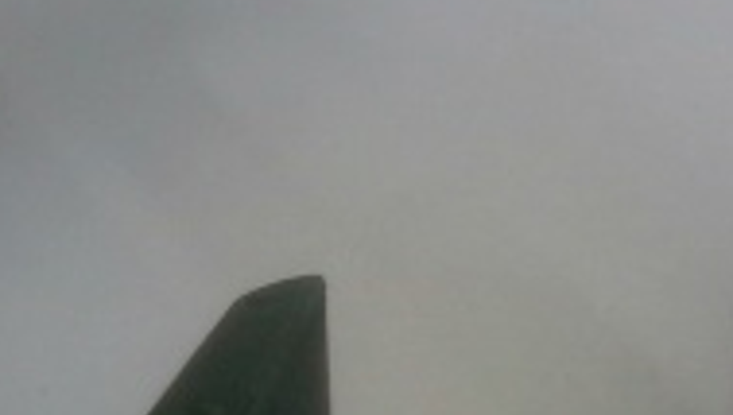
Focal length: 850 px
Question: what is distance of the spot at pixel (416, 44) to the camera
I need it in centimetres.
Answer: About 33.2 cm from the camera.

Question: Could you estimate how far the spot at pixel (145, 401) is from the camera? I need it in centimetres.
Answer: Its depth is about 26.0 cm.

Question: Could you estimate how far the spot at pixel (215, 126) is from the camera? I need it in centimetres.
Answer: Depth: 32.4 cm.

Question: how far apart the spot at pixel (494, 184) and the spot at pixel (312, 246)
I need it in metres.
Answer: 0.064 m or so.

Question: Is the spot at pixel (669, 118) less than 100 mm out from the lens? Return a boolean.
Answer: false

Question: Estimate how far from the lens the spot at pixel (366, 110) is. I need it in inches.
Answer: That's 12.4 in.

